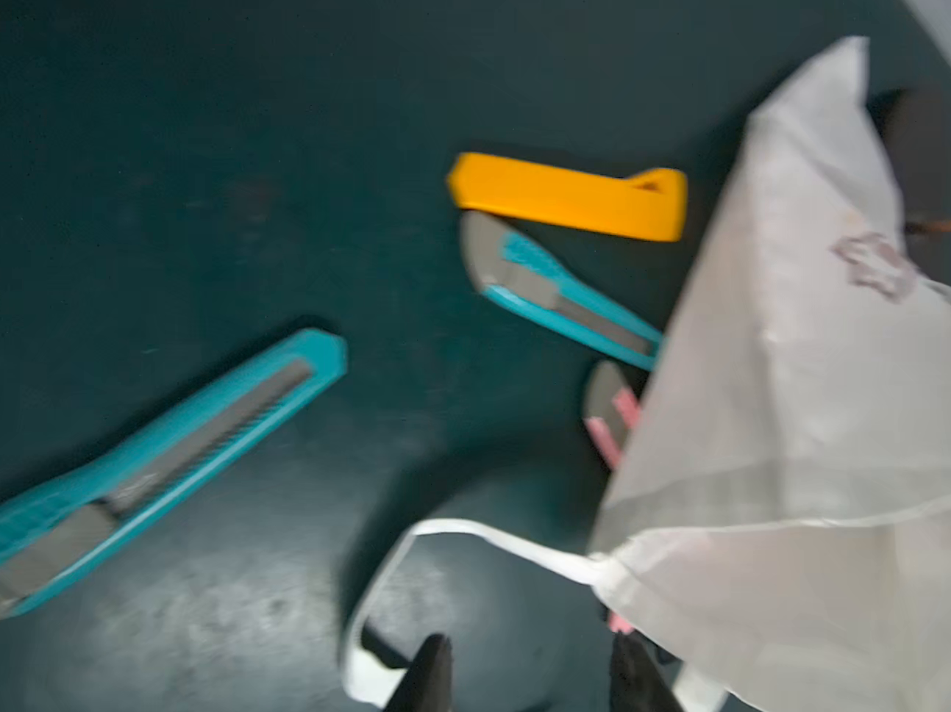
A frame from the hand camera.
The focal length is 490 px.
Do you know how far the fingertips are from the slim teal plastic art knife at column 63, row 526 (centimeters)? A rough figure will do. Format: JSON
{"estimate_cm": 20}
